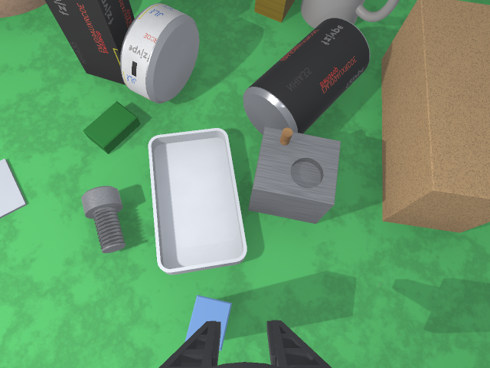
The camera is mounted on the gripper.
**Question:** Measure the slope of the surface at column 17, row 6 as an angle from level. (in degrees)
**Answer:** roughly 68 degrees

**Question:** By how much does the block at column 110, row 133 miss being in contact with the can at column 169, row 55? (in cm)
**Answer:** roughly 1.8 centimeters

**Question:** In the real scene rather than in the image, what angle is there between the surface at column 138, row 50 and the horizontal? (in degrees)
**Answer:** roughly 39 degrees

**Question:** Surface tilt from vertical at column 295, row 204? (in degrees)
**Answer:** roughly 0 degrees

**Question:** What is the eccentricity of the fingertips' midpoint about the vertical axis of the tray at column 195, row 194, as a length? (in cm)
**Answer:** roughly 11.3 centimeters

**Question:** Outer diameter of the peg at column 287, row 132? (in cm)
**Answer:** roughly 0.8 centimeters

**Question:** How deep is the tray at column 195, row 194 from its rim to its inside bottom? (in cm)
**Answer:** roughly 1.4 centimeters

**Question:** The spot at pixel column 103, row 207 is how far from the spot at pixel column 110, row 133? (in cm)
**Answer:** roughly 7.7 centimeters

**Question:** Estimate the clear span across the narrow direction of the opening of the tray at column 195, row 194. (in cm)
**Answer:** roughly 7.0 centimeters

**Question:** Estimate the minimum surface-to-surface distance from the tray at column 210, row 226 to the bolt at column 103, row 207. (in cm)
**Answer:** roughly 2.5 centimeters

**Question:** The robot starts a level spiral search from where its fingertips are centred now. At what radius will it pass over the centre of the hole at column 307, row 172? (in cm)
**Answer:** roughly 12.3 centimeters

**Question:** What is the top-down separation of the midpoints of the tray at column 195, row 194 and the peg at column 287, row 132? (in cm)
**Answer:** roughly 8.2 centimeters

